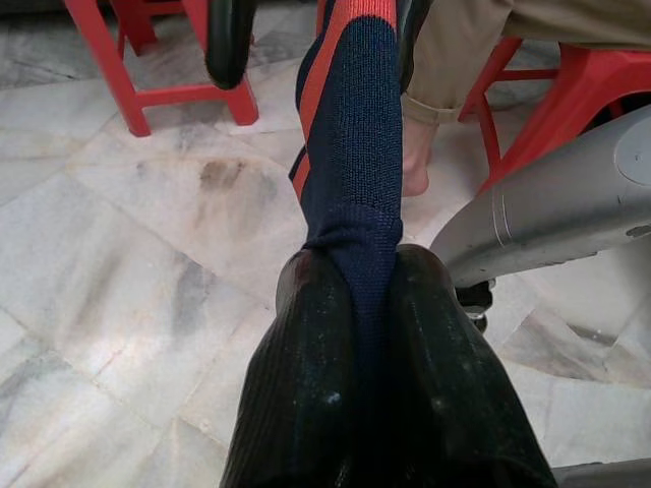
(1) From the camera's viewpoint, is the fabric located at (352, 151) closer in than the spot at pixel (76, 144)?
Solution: Yep
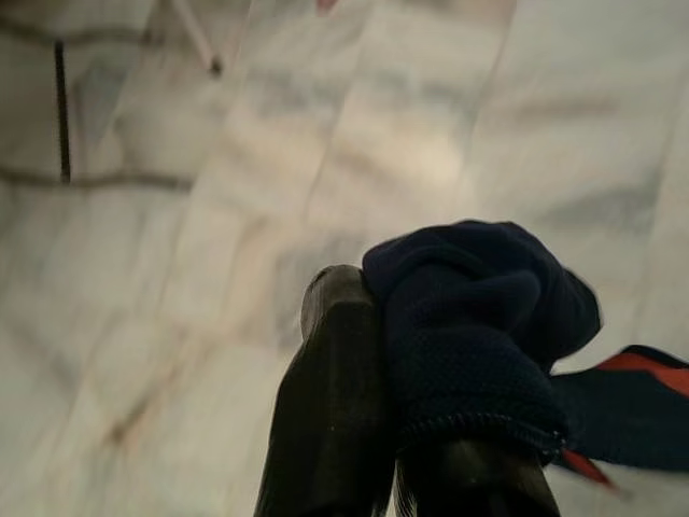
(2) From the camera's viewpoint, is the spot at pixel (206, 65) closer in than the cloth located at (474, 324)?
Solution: Nope
